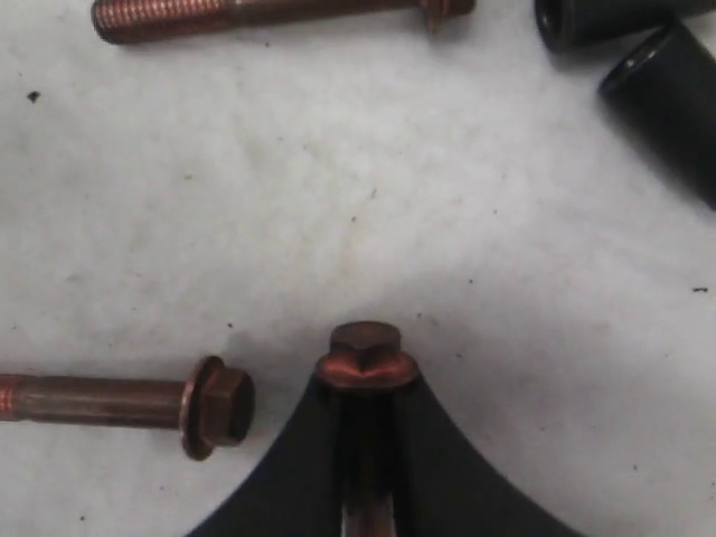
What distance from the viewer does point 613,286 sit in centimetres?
11.9

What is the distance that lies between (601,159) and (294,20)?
69 millimetres

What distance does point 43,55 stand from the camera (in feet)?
0.37

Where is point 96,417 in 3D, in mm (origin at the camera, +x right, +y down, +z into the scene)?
(-55, 36, 115)

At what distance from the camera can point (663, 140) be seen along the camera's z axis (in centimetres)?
10.7

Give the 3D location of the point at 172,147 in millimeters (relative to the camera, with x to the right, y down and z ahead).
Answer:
(-40, -20, 114)

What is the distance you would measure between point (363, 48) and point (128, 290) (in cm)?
7.1

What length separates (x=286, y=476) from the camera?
0.259 ft

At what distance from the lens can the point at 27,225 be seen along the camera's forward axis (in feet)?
0.38

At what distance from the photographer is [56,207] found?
0.12m

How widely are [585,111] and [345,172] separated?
0.05m

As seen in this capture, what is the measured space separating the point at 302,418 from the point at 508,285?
0.173ft

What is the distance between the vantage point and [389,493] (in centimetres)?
10.3

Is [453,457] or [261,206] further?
[261,206]

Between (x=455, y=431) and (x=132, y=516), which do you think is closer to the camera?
(x=455, y=431)

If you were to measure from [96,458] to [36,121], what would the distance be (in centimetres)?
7.4

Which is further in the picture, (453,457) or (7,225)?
(7,225)

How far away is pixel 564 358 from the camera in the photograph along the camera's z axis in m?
0.12

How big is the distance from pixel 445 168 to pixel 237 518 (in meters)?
0.08

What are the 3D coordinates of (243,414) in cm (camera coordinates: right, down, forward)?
(-2.6, 3.6, 11.7)

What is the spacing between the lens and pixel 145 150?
4.51 inches
